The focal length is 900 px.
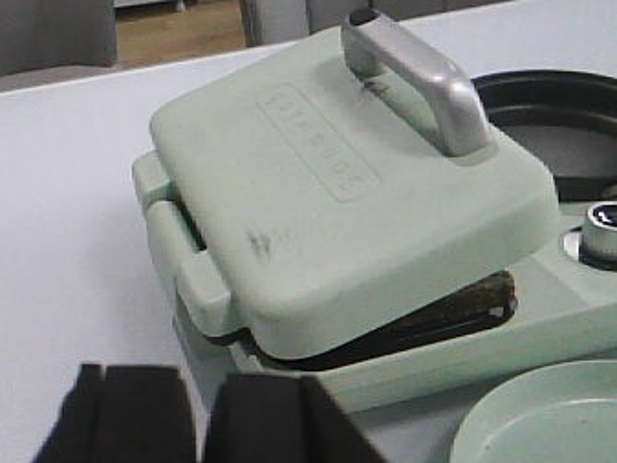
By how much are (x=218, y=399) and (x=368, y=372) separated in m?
0.346

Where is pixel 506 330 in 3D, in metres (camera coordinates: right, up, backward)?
(0.098, -0.050, -0.468)

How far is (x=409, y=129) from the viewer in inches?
19.71

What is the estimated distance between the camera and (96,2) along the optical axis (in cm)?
169.1

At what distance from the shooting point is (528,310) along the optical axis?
48.0 centimetres

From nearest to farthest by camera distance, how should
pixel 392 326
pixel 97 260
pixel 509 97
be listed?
1. pixel 392 326
2. pixel 97 260
3. pixel 509 97

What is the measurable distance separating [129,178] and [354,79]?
0.257 meters

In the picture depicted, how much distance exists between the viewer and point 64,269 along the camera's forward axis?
62.6cm

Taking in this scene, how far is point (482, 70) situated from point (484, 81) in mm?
227

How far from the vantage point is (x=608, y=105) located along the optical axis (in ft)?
2.206

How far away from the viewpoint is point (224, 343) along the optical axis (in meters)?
0.458

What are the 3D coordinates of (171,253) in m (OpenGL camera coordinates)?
(-0.078, -0.013, -0.504)

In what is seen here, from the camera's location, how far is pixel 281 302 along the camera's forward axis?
42.4 cm

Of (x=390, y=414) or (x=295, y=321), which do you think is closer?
(x=295, y=321)

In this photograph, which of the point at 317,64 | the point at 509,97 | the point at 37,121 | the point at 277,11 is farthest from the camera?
the point at 277,11

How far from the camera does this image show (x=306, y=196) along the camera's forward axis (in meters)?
0.478

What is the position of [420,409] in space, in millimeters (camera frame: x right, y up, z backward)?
(60, -97, -500)

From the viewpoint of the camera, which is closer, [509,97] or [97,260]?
[97,260]

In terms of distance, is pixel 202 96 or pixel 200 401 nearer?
pixel 200 401

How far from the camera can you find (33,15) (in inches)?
67.21

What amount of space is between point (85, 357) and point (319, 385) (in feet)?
1.509

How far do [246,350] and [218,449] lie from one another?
0.356 meters

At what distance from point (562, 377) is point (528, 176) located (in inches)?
4.59
